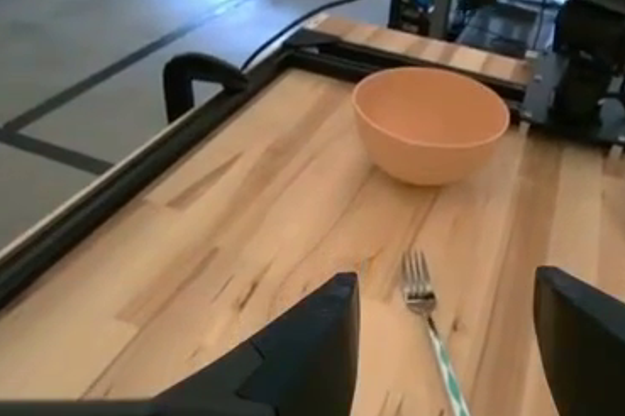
Suppose the orange bowl at 431,115 gets flicked horizontally so it leaves the picture as soon as possible. Does it go right or left?
Answer:
right
Is there more horizontal room between the orange bowl at 431,115 and the right edge of the photo than between it and the left edge?
Answer:
no
